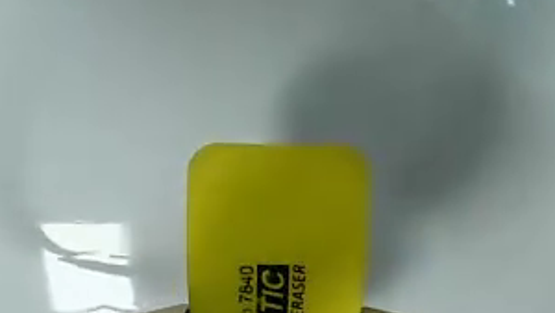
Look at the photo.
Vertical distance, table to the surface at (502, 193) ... 0mm
